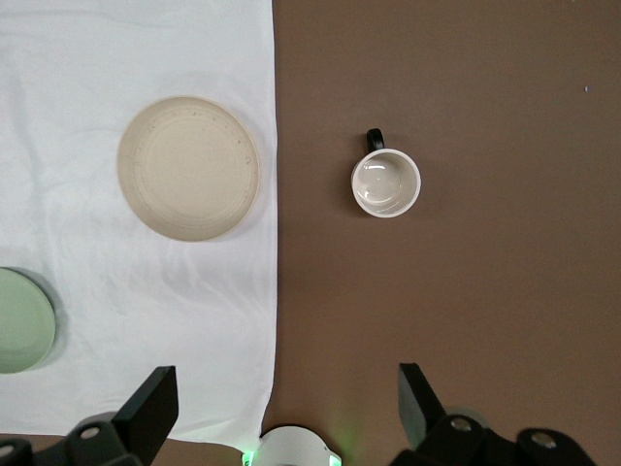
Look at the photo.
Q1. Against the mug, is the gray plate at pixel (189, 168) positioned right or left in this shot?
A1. Left.

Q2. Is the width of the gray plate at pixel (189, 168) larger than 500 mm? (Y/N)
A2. N.

